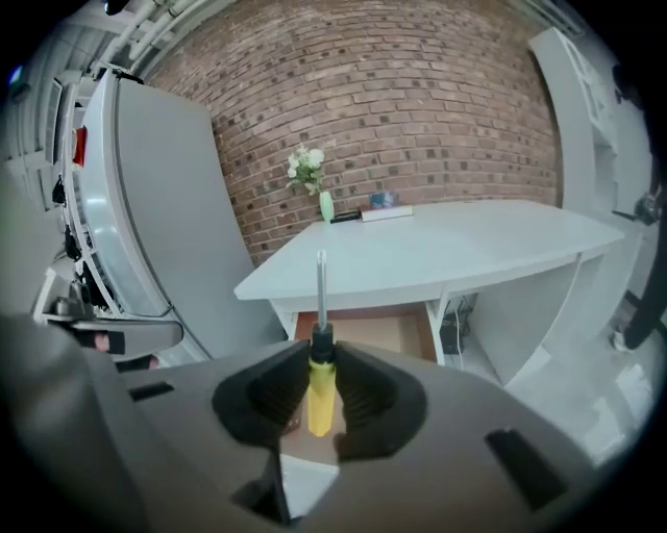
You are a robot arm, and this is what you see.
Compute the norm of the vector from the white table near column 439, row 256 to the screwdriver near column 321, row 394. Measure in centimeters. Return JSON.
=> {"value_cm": 22.7}
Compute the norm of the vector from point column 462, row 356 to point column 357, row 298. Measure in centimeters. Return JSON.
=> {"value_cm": 87.8}
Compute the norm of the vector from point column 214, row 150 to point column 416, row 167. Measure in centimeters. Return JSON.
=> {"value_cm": 95.6}
